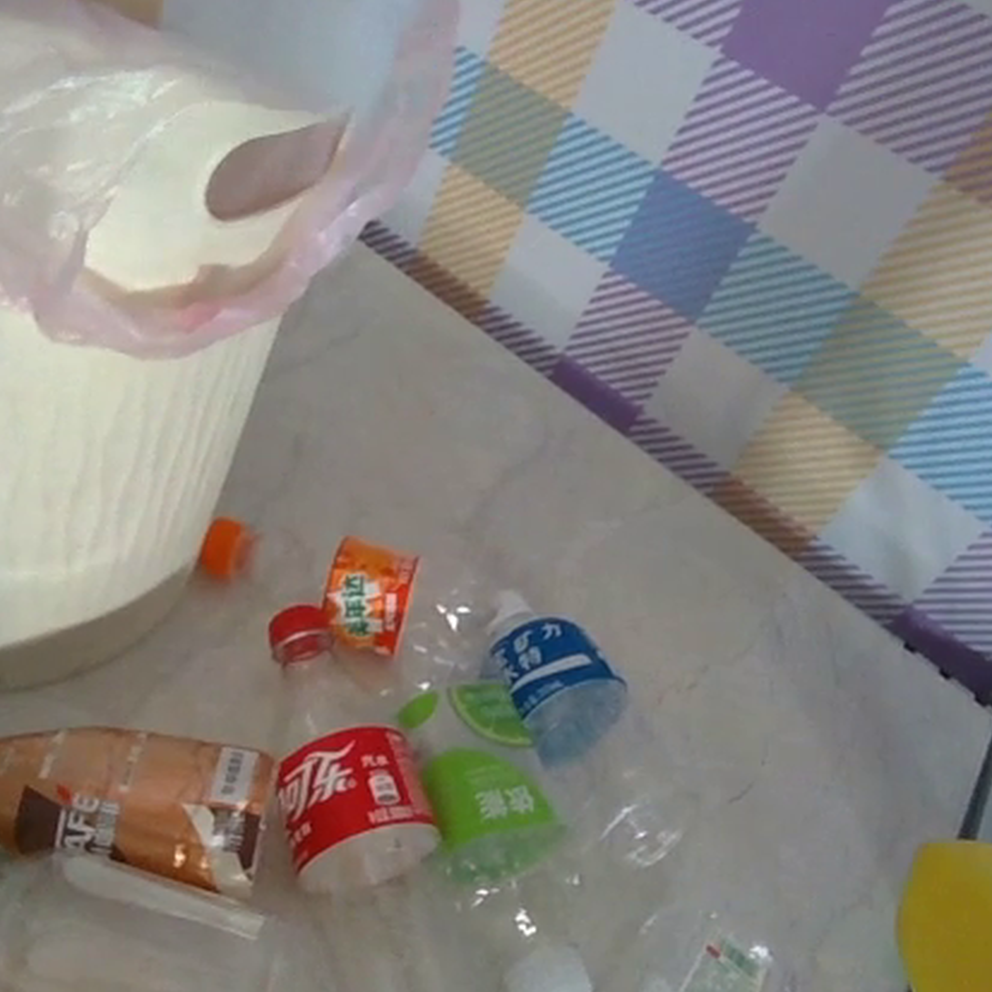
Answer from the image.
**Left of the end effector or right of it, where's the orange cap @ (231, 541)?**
left

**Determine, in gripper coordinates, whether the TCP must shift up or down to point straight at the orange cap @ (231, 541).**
down

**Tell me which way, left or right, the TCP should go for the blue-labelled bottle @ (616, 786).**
right

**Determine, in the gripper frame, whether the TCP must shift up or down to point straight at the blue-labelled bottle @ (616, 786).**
down

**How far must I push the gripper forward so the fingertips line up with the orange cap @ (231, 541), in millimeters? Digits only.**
373

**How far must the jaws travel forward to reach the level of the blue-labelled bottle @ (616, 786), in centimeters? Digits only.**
30.5

